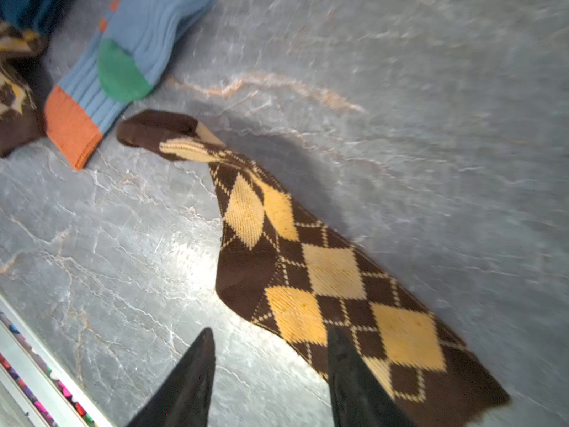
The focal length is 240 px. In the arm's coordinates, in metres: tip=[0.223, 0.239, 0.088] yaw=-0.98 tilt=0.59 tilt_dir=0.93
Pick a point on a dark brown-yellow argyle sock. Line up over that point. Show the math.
Dark brown-yellow argyle sock: pixel (314, 265)
Going straight down, the gripper lands at: (292, 298)
Gap right in the image ≈ 0.015 m
Gap up in the image ≈ 0.020 m
Image right, in the arm's axes = (cos(yaw), sin(yaw)) = (cos(-0.98), sin(-0.98)) = (0.557, -0.830)
Image up, in the arm's axes = (-sin(yaw), cos(yaw)) = (0.830, 0.557)
Move = gap right × image right + gap up × image up = 0.015 × (0.557, -0.830) + 0.020 × (0.830, 0.557) = (0.025, -0.001) m
New position = tip + move = (0.223, 0.239) + (0.025, -0.001) = (0.248, 0.238) m
Distance to move = √(0.025² + (-0.001)²) = 0.025 m
Lined up already (within 0.02 m)? 0.025 ≥ 0.02, so no
